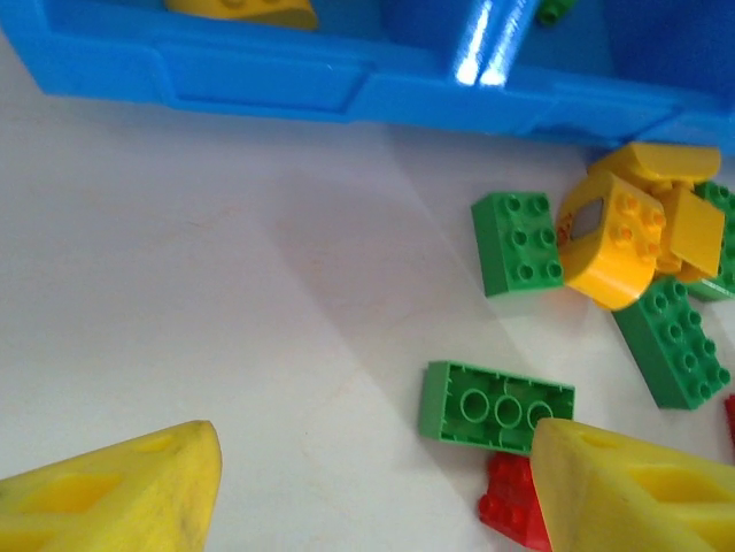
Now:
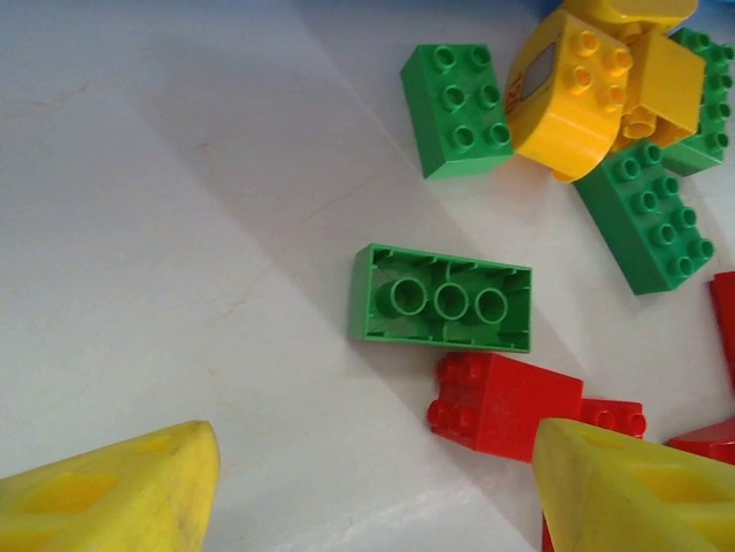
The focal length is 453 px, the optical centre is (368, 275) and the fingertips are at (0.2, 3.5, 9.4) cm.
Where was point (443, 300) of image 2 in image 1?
[501, 410]
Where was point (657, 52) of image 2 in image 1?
[685, 206]
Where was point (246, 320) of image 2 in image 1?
[336, 412]
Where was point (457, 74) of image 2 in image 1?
[522, 218]
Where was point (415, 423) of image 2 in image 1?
[467, 513]
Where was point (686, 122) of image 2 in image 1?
[708, 266]
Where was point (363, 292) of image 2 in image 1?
[438, 400]
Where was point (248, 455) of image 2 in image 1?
[330, 530]
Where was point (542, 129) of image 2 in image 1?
[590, 270]
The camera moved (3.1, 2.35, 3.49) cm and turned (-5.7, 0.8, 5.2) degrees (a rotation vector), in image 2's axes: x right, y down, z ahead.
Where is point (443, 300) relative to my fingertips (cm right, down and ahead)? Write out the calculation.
Match in image 1: (501, 410)
Lens distortion: small
With the camera's turn undone = (501, 410) rotated by (5.7, -0.8, -5.2) degrees = (501, 350)
Disparity in x = 501 - 443 = 58 px
Pixels from centre = 501 - 368 = 133 px
Depth = (focal length · move right - pixels from centre · move ahead) / disparity = (453 · 3.1 - 133 · 3.49) / 58 = (1404.3 - 464.17) / 58 = 940.13 / 58 = 16.2 cm
Right of the camera = (x - centre x) · depth / focal length = (443 - 368) · 16.2 / 453 = 2.7 cm
Down from the camera = (y - centre y) · depth / focal length = (300 - 275) · 16.2 / 453 = 0.9 cm
From the fingertips = (right, down, depth) - fingertips = (2.7, 0.9, 16.2) - (0.2, 3.5, 9.4) = (2.5, -2.6, 6.8) cm
Would closing now pinch that exact spot? no
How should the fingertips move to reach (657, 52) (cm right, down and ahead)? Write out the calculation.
Match in image 1: (685, 206)
Lens distortion: small
With the camera's turn undone = (685, 206) rotated by (5.7, -0.8, -5.2) degrees = (673, 131)
Disparity in y = 131 - 52 = 79 px
Pixels from centre = 131 - 275 = -144 px
Depth = (focal length · move down - pixels from centre · move ahead) / disparity = (453 · 2.35 - (-144) · 3.49) / 79 = (1064.55 - (-502.56)) / 79 = 1567.11 / 79 = 19.8 cm
Right of the camera ≈ 12.9 cm
Down from the camera ≈ -9.8 cm
From the fingertips = (right, down, depth) - fingertips = (12.9, -9.8, 19.8) - (0.2, 3.5, 9.4) = (12.7, -13.3, 10.4) cm
Would closing now pinch that exact spot? no
